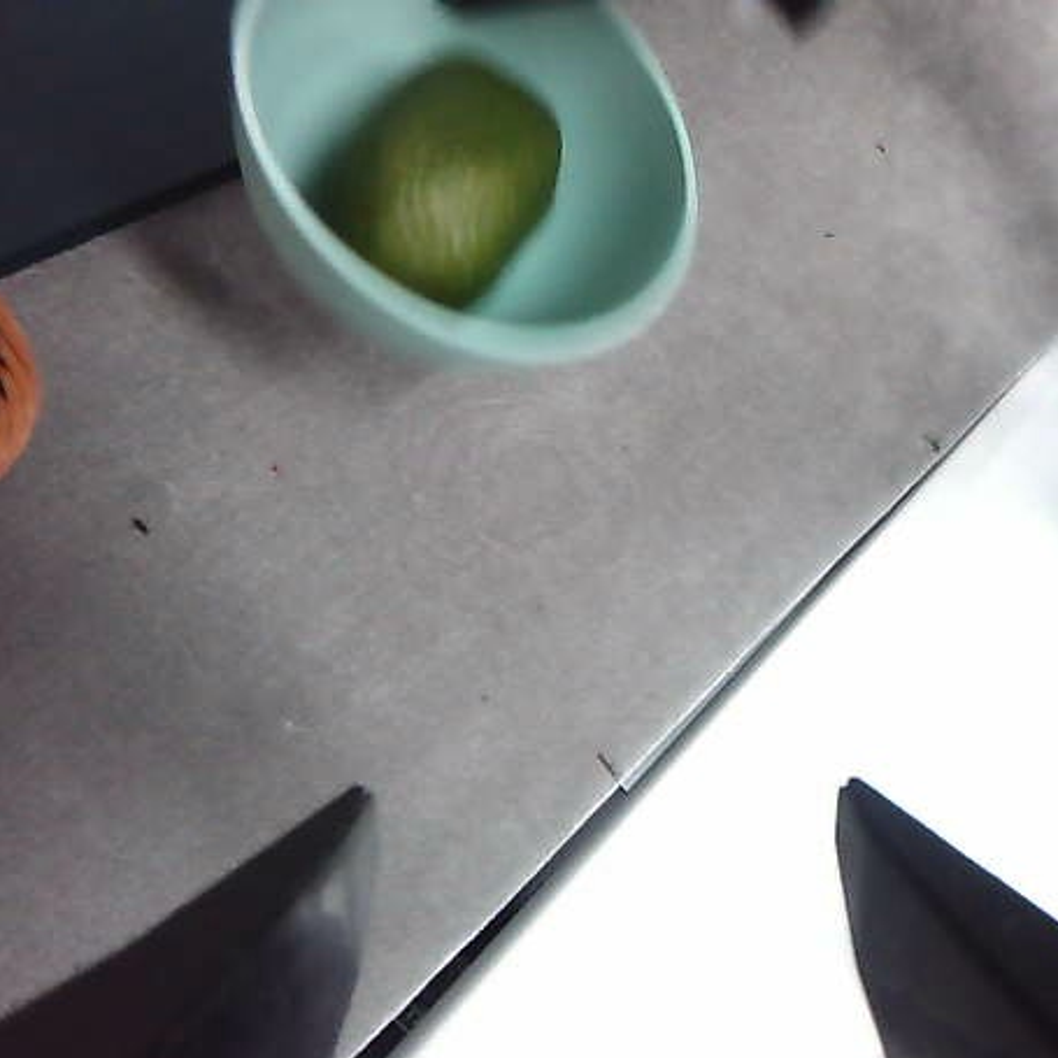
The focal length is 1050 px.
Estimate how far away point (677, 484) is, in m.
0.393
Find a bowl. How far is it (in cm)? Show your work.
Location: (317, 63)
Opposite edges: (245, 183), (694, 183)
Size in pixels = 694 - 245 = 449 px
True size ≈ 13.4 cm
Distance = focal length × true size / size in pixels = 1050 × 13.4 / 449 = 31.3 cm
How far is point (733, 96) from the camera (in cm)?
48.4
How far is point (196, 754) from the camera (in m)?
0.291
